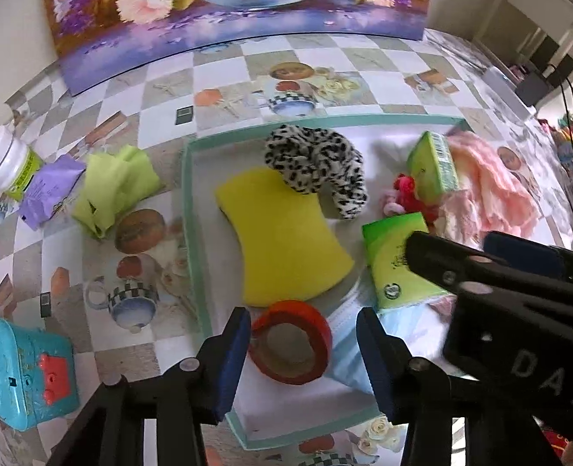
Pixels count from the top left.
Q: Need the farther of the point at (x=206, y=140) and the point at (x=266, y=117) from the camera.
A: Between the point at (x=206, y=140) and the point at (x=266, y=117), the object deeper in the scene is the point at (x=266, y=117).
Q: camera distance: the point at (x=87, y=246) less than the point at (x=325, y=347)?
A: nope
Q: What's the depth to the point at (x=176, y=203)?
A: The picture puts the point at (x=176, y=203) at a depth of 8.5 inches.
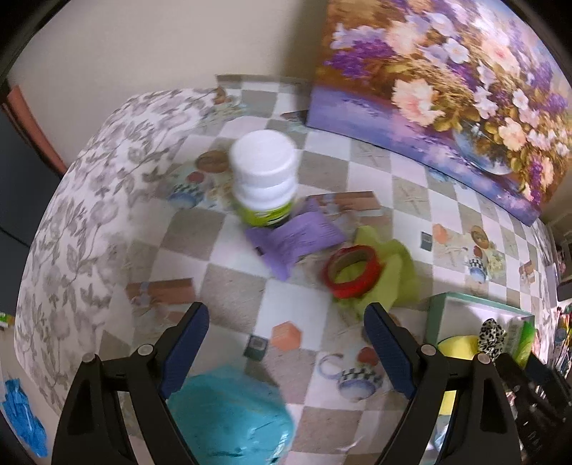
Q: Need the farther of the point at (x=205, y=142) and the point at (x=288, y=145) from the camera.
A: Between the point at (x=205, y=142) and the point at (x=288, y=145), the object deeper in the scene is the point at (x=205, y=142).
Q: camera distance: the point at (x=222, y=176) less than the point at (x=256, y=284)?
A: nope
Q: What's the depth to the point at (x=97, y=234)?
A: The picture puts the point at (x=97, y=234) at a depth of 9.1 inches.
